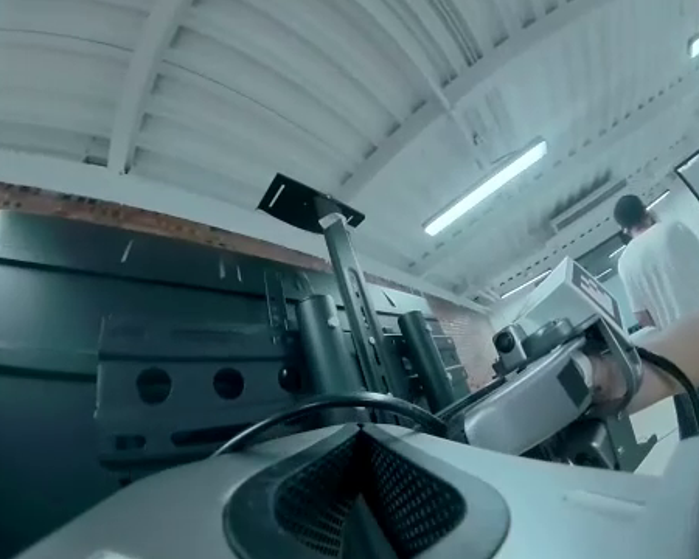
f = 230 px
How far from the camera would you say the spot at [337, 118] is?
Around 1.376 meters
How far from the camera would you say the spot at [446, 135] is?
Around 1.591 meters
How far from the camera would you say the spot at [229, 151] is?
Around 1.309 meters
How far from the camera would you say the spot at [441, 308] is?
Around 3.196 meters
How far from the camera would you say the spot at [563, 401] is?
Around 0.074 meters
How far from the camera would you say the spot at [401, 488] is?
Around 0.065 meters
